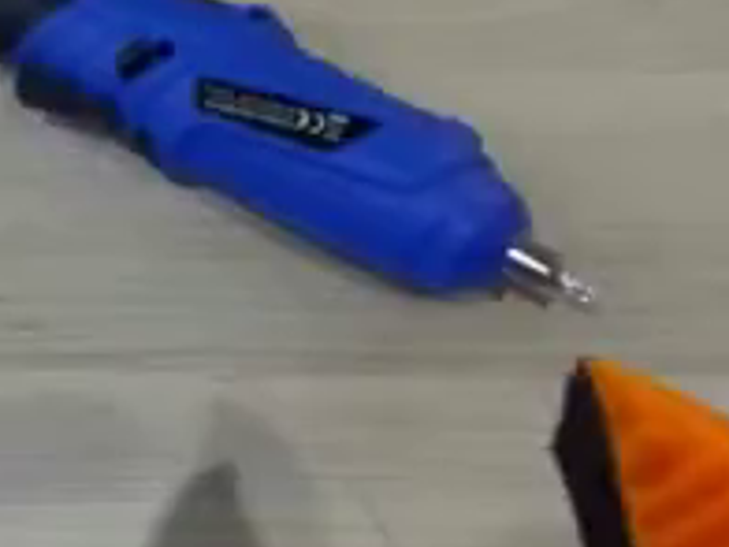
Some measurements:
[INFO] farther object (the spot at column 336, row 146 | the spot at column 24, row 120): The spot at column 24, row 120
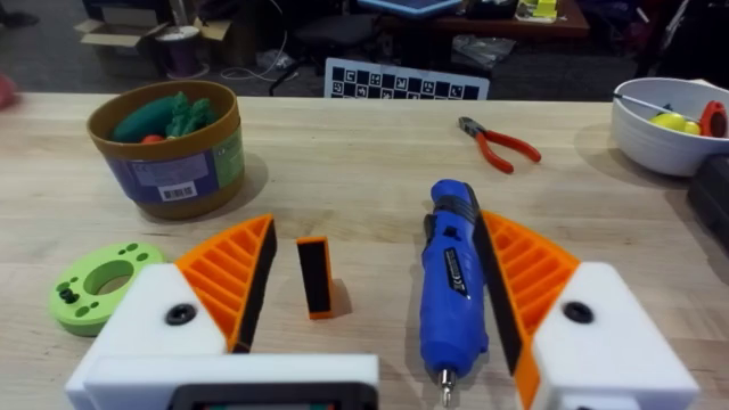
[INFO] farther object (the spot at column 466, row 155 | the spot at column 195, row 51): The spot at column 195, row 51
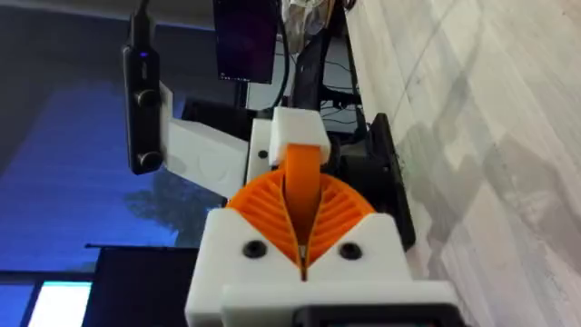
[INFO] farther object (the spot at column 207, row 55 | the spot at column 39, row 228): The spot at column 207, row 55
